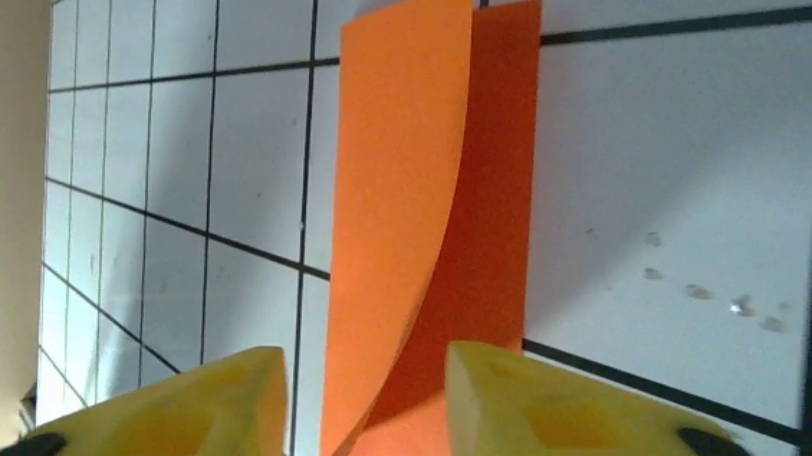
How distant is the orange sheet at (436, 72) from the gripper fingertips?
~14.0 cm
